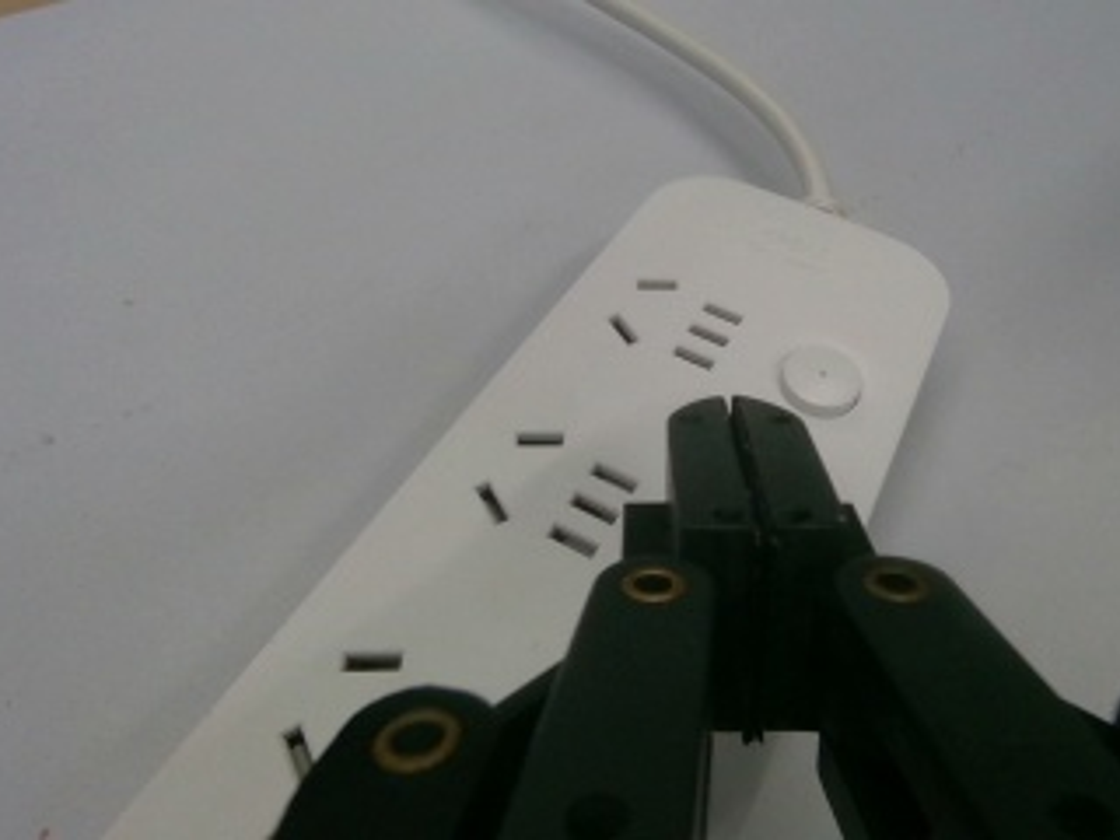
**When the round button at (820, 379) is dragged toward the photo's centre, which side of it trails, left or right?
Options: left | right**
right

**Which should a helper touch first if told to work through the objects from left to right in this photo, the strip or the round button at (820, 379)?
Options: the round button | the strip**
the strip

